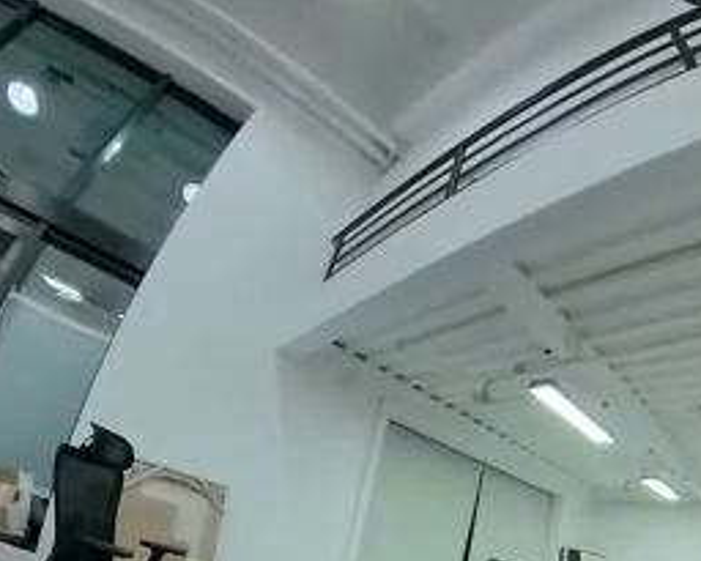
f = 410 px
distance between the spot at (464,540) and the spot at (496,157) (m) = 3.88
farther item, the spot at (124,321) vs the spot at (351,389) = spot at (351,389)
d(the spot at (288,392), the spot at (165,387)) (m) = 0.97
nearest to cam (the spot at (288,392)|the spot at (496,157)) = spot at (496,157)
distance camera to the spot at (464,540) (m) = 3.82
the spot at (165,387) camera distance (m) = 2.87
line length the spot at (351,389) to the spot at (124,321) (m) = 1.94
